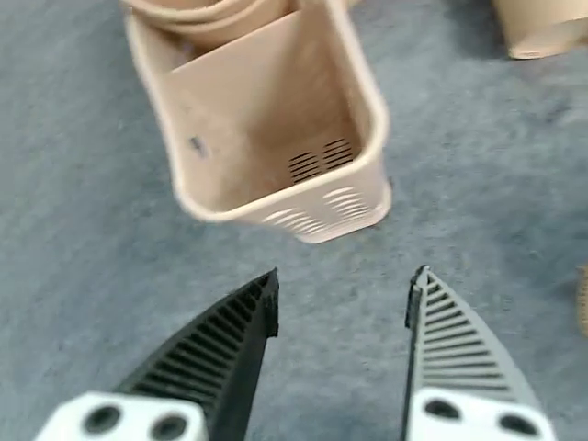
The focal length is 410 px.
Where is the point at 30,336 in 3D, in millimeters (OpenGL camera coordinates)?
(-201, -91, -321)

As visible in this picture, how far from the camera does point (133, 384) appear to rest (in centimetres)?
8.4

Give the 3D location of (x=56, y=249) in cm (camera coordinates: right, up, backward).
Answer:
(-18.3, -2.4, -32.5)

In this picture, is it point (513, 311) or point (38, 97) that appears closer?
point (513, 311)

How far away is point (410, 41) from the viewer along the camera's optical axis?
0.290 meters

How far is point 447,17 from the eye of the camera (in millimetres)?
286

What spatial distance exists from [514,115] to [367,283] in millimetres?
144

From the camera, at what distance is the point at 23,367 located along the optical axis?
31.9 centimetres

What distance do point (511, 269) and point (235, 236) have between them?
0.180 meters

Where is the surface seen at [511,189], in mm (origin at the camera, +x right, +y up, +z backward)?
(139, 19, -263)

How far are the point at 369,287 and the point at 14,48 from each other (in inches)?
14.27

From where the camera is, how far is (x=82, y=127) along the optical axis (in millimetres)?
335

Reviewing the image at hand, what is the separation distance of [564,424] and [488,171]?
0.155 metres

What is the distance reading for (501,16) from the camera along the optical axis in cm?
27.1

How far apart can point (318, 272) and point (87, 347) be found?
18.1 cm

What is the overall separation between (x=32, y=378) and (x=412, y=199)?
12.20 inches

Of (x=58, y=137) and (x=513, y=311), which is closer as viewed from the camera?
(x=513, y=311)

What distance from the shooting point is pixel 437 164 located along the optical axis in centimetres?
27.2

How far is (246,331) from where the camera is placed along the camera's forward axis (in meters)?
0.107

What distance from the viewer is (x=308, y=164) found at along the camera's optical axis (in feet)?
0.933
